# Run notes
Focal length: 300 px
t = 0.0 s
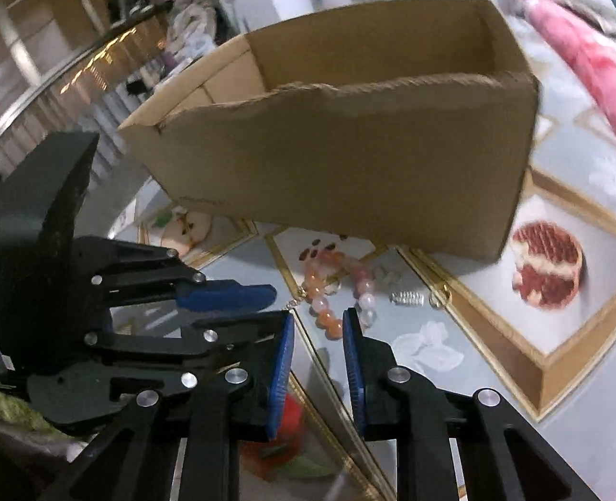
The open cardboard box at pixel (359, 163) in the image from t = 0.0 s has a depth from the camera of 0.13 m.
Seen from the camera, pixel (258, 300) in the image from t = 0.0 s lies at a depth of 0.18 m.
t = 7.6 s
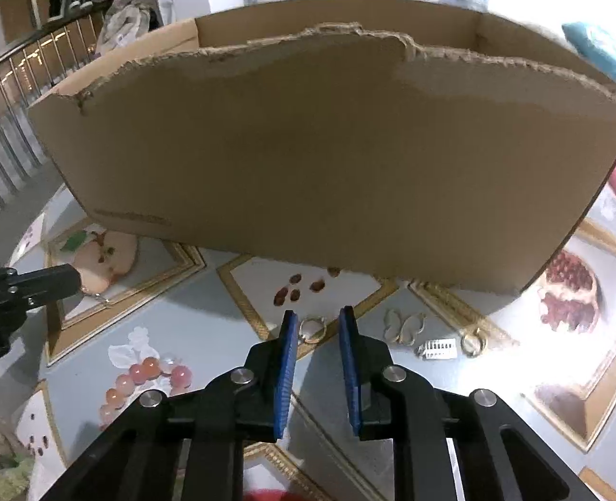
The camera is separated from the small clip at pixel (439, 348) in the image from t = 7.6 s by 0.12 m.
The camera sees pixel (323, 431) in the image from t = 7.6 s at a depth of 0.10 m.
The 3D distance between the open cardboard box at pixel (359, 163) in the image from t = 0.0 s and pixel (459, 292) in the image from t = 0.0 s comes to 0.09 m.
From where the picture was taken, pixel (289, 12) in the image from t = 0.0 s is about 1.47 m away.
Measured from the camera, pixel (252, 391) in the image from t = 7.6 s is 0.08 m away.
